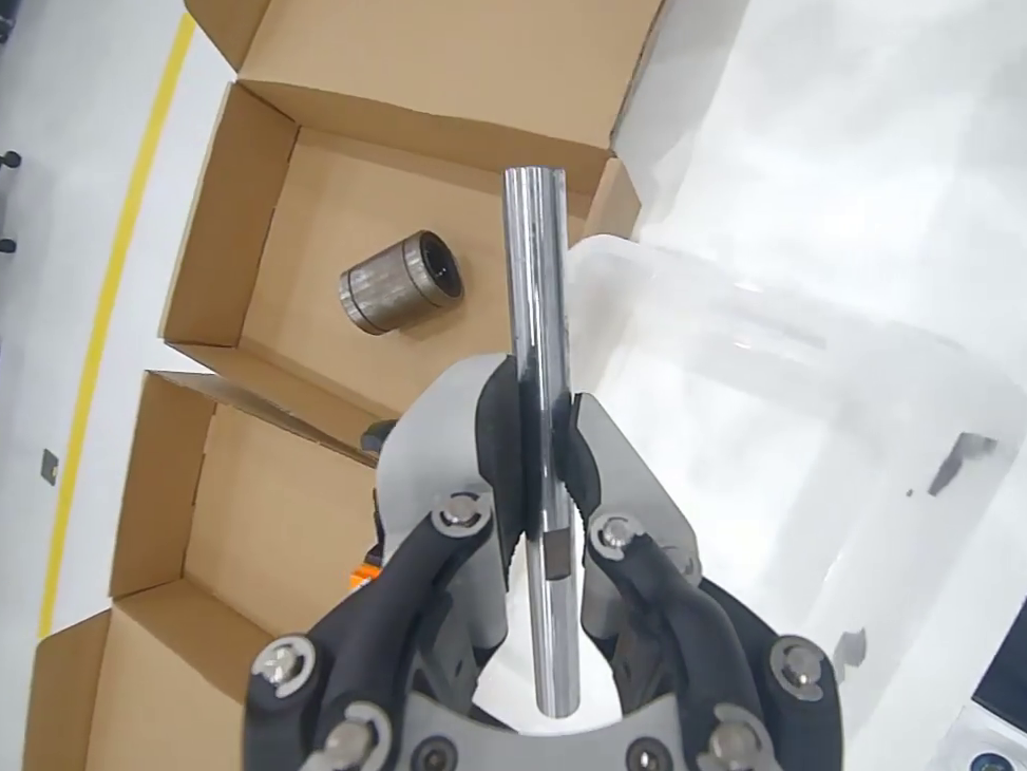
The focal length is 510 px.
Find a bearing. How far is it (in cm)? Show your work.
Position in the image: (398, 280)
Endpoints: (346, 314), (455, 259)
Span in the image = sqrt((455 - 346)^2 + (314 - 259)^2) = 122 px
True span: about 8.5 cm
Depth = focal length * true span / span in the image = 510 * 8.5 / 122 = 35.5 cm
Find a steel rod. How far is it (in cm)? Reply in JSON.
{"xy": [535, 266], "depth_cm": 11.9}
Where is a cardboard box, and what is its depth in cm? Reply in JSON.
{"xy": [238, 234], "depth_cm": 41.0}
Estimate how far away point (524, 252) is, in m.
0.119
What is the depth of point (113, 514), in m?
1.702
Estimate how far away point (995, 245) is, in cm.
25.7
